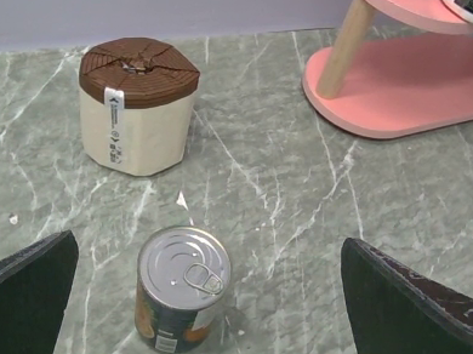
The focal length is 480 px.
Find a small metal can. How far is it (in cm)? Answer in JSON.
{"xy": [184, 291], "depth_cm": 35.9}
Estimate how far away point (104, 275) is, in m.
0.47
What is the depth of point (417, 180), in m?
0.62
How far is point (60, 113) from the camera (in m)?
0.58
